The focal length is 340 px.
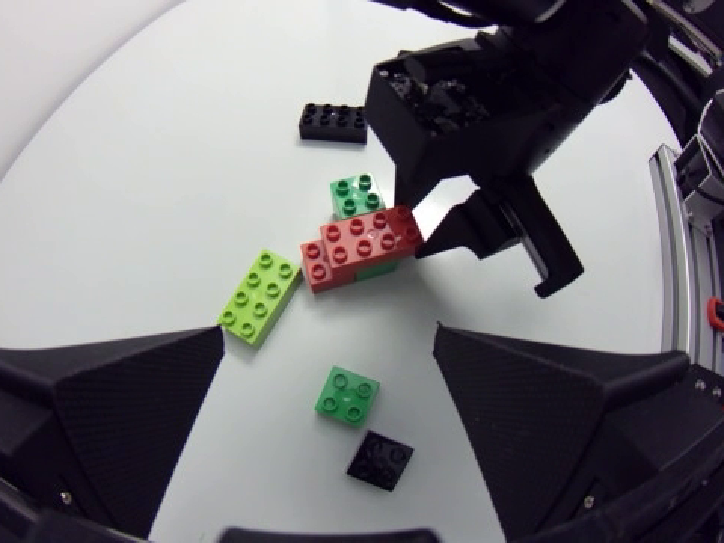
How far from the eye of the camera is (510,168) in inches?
5.60

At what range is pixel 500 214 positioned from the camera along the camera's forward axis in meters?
0.15

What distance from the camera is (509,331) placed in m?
0.24

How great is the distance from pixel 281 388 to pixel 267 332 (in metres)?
0.04

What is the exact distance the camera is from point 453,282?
25.2 cm

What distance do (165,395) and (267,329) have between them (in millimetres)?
160

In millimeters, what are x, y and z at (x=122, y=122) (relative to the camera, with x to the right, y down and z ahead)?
(-296, -183, 321)

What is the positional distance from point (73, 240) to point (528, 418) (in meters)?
0.39

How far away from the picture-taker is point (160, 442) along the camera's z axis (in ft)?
0.21

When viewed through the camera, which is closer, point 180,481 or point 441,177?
point 441,177

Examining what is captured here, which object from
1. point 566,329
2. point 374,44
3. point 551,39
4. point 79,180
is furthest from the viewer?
point 374,44

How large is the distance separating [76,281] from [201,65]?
1.048 feet

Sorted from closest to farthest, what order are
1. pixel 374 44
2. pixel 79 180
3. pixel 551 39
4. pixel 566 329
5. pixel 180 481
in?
1. pixel 551 39
2. pixel 180 481
3. pixel 566 329
4. pixel 79 180
5. pixel 374 44

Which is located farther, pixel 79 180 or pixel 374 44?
pixel 374 44

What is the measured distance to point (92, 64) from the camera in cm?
38.5

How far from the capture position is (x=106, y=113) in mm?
331

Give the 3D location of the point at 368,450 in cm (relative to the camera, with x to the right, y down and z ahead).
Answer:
(0.6, 10.8, 18.8)

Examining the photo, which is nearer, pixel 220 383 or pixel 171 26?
pixel 220 383

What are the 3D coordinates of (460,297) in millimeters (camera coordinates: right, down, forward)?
(74, 20, 247)

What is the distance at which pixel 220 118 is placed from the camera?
317 millimetres

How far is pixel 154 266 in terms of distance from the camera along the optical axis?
0.820 ft

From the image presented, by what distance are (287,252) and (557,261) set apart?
190mm

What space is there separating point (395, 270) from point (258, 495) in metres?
0.19
